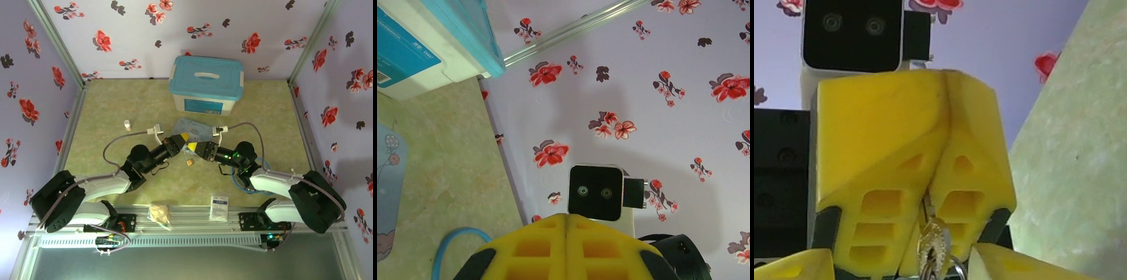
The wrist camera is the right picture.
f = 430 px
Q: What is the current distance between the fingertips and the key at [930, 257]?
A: 9 mm
